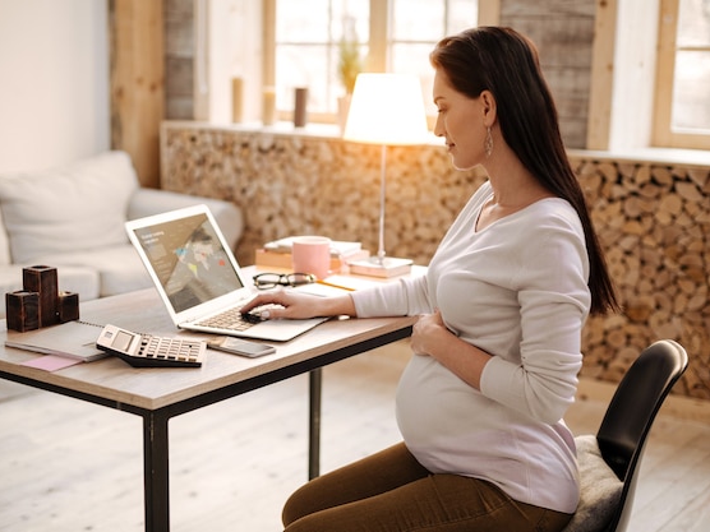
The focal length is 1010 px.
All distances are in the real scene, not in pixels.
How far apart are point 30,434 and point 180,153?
6.12 ft

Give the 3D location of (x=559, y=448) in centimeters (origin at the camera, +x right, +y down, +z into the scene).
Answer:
(36, 32, 179)

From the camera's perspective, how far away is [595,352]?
12.7 ft

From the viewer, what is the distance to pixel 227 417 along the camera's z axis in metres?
3.69

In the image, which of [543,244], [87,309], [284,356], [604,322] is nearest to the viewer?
[543,244]

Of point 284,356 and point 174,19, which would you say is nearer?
point 284,356

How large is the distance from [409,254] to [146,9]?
184cm

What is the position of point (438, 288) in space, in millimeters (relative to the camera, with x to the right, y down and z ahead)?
(153, 42, 1862)

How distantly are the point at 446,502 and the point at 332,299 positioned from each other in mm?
724

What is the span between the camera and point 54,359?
1.94 meters

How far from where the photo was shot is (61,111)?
484 centimetres

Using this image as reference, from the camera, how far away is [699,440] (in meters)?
3.52

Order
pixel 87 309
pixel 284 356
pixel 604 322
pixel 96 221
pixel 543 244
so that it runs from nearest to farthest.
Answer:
1. pixel 543 244
2. pixel 284 356
3. pixel 87 309
4. pixel 604 322
5. pixel 96 221

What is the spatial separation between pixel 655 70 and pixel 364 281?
1.87 metres

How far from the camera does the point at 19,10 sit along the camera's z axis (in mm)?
4588

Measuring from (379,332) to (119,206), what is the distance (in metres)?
2.67

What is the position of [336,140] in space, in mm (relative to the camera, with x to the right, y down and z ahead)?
(-80, -541, 4386)

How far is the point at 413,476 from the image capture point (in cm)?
192

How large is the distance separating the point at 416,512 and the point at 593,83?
8.18 ft

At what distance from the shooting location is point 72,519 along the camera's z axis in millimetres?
2864

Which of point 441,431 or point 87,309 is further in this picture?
point 87,309

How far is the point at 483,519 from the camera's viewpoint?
5.52 feet
